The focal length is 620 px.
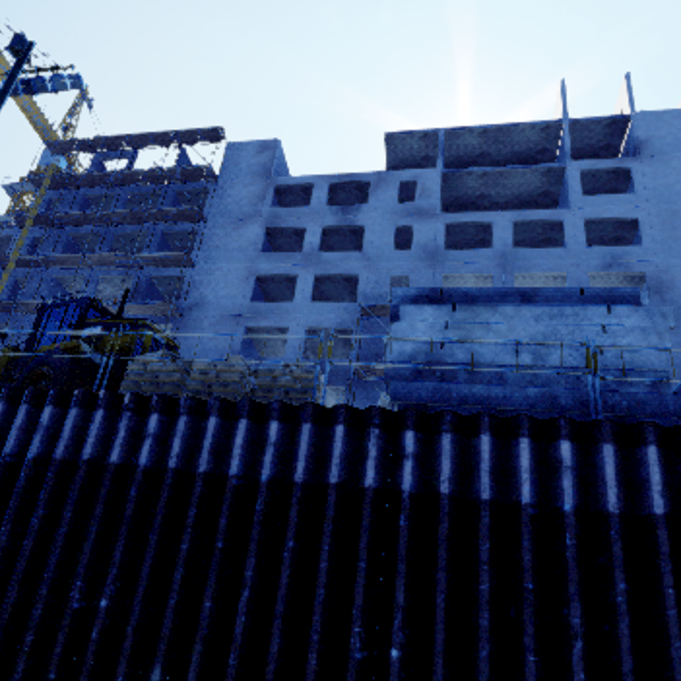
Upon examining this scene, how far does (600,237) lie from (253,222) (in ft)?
74.1

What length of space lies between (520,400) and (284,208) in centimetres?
3631

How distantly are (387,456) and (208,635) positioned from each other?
3.42 m

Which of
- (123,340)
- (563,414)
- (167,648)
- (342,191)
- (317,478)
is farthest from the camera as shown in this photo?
(342,191)

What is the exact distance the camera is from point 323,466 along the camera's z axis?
29.6ft

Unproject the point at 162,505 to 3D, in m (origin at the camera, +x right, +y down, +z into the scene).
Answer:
(-2.67, 2.44, 8.87)

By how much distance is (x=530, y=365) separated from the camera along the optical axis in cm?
1007

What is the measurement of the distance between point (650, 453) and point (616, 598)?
191cm

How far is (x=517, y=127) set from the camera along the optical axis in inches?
1770

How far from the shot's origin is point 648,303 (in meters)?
36.8

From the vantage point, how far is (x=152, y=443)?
372 inches

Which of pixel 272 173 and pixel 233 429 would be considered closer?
pixel 233 429

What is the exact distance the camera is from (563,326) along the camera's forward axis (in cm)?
1031

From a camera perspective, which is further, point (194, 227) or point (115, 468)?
point (194, 227)

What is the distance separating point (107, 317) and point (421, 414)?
362 inches

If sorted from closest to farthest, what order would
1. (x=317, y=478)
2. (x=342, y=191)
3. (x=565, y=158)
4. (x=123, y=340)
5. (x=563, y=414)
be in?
(x=317, y=478) → (x=563, y=414) → (x=123, y=340) → (x=565, y=158) → (x=342, y=191)

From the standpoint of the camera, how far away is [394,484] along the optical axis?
8.75m

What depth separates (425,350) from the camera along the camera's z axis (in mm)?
10427

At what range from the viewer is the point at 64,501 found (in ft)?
30.3

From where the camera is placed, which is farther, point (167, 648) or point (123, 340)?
point (123, 340)

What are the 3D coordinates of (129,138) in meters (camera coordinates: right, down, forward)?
(-17.21, -16.30, 48.57)

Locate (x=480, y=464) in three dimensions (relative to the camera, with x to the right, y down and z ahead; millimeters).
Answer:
(1818, 1675, 8650)

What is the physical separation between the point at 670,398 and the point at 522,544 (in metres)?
3.27
